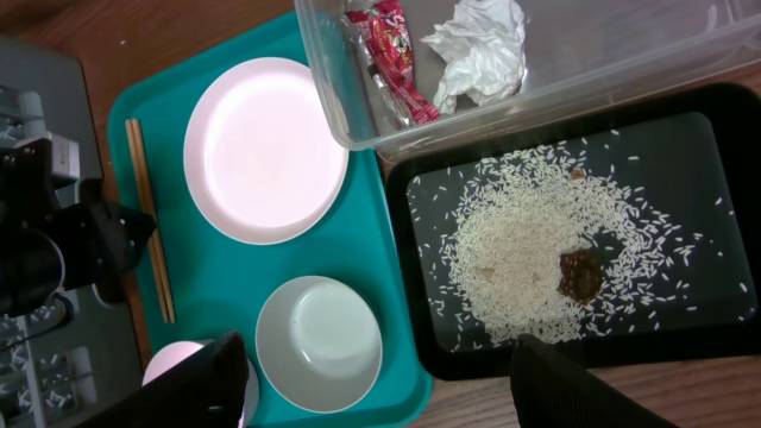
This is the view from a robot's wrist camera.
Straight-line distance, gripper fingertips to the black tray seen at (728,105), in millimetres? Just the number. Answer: 333
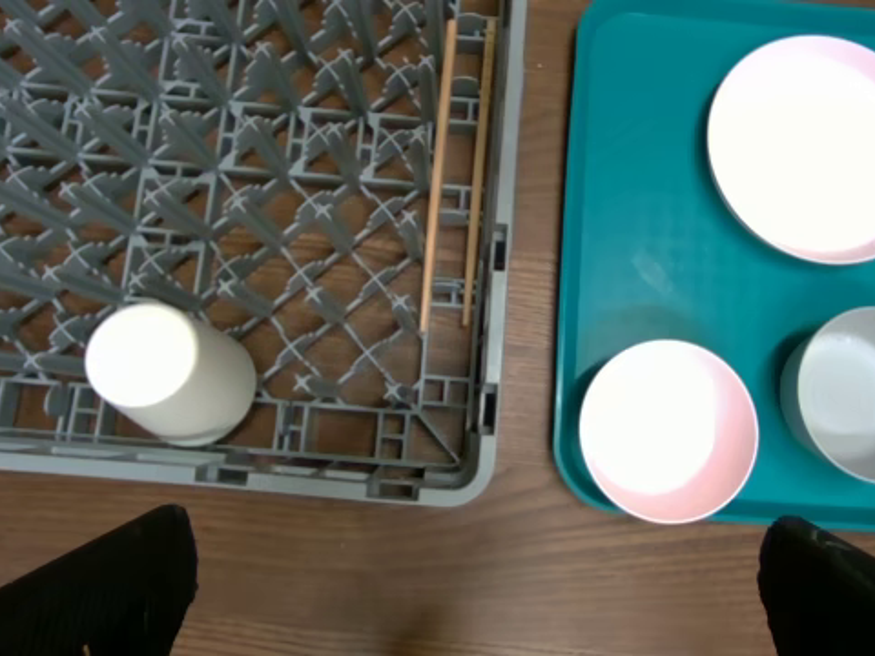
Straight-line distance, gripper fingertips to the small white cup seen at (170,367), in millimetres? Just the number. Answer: 262
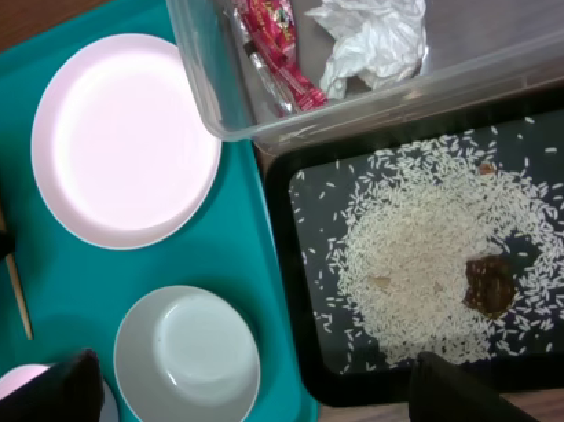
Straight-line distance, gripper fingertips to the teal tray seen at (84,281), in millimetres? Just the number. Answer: 360
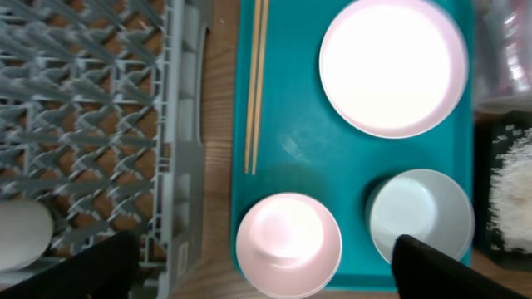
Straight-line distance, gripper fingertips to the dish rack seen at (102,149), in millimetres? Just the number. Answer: 324
